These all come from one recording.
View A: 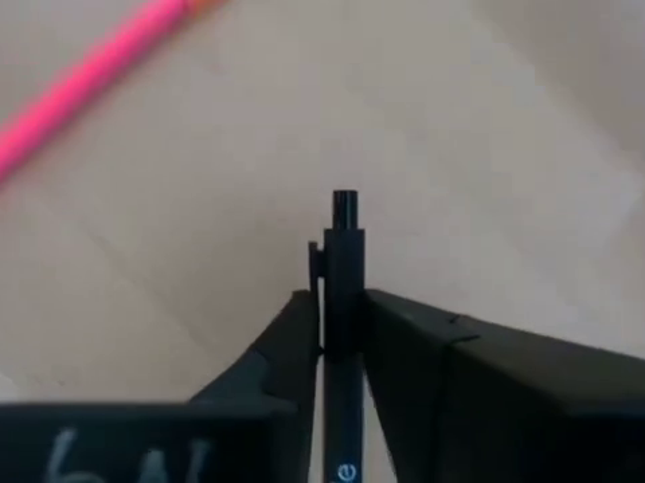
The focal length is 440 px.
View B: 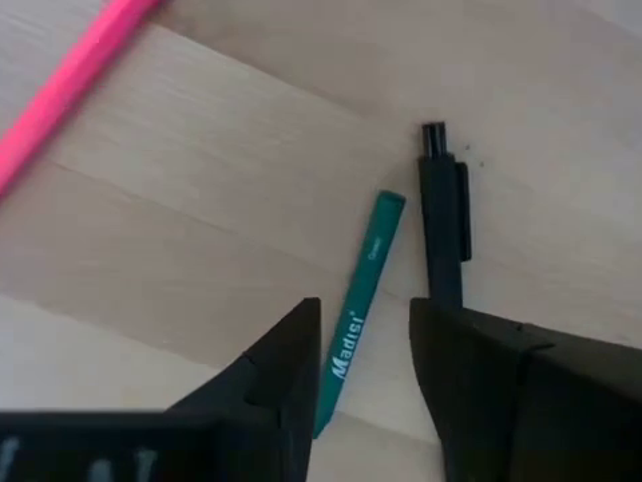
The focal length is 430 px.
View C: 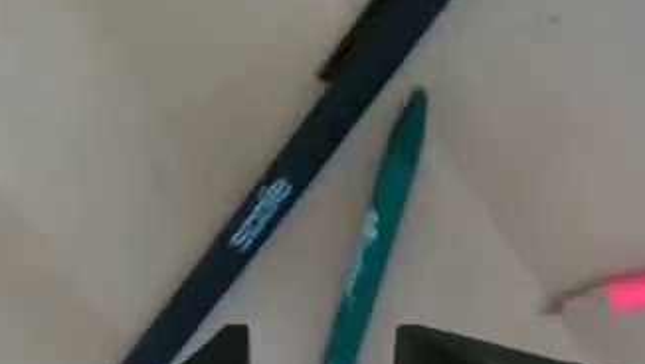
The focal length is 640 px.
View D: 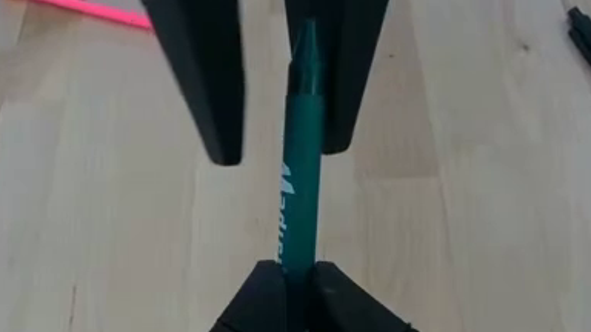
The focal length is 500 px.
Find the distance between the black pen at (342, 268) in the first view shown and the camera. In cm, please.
Somewhere near 10cm.

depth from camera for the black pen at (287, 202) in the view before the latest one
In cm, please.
16cm.

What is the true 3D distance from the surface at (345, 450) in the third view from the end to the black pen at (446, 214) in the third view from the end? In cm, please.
The distance is about 10cm.

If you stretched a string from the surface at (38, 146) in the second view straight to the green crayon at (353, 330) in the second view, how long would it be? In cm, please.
It's about 11cm.

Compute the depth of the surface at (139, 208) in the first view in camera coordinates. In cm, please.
Estimated at 14cm.

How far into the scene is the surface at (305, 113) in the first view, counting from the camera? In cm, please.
Its depth is about 15cm.

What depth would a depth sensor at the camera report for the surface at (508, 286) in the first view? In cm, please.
I'd estimate 16cm.

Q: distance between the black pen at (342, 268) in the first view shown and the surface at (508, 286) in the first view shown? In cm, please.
Somewhere around 8cm.

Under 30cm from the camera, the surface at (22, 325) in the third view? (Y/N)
Y

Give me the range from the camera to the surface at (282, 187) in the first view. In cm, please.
Roughly 15cm.

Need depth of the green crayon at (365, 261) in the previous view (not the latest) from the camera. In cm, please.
Roughly 16cm.

